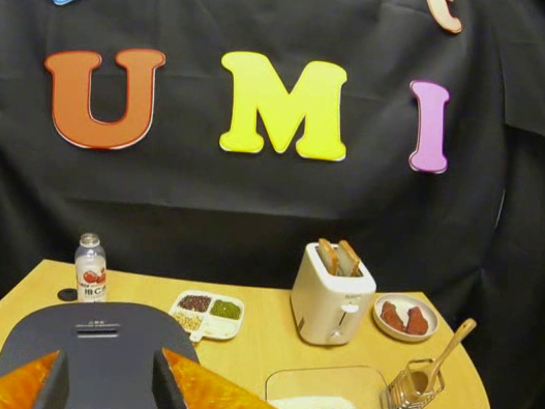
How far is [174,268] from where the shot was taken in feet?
2.704

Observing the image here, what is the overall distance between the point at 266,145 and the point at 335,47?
1.242 ft

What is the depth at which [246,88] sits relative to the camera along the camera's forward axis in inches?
30.94

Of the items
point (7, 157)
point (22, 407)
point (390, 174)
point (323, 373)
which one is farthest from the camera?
point (390, 174)

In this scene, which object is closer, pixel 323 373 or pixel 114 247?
pixel 323 373

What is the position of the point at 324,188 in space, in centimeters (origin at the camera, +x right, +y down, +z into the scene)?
(14.3, -4.6, 88.7)

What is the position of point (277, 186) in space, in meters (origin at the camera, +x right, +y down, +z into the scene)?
(0.015, -0.050, 0.856)

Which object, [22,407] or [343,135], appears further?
[343,135]

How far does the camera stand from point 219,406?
0.092 metres

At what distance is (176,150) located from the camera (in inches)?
30.78

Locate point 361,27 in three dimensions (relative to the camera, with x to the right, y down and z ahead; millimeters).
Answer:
(322, -545, 808)

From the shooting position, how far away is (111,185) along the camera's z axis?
74.7 cm

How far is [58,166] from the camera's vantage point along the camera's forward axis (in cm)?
70.6

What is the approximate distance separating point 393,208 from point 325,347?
1.689 ft

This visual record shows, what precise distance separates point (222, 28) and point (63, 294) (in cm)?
82.7

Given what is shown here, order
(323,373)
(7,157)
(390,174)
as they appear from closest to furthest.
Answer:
(323,373) < (7,157) < (390,174)

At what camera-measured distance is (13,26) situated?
0.569 metres

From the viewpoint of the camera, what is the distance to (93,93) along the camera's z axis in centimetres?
70.1

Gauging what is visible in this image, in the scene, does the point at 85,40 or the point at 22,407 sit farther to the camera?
the point at 85,40

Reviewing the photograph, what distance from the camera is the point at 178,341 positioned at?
1.070 ft

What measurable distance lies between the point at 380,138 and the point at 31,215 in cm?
101.1

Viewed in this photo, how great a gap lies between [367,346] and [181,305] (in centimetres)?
42.3

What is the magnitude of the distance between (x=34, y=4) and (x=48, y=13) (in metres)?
0.063
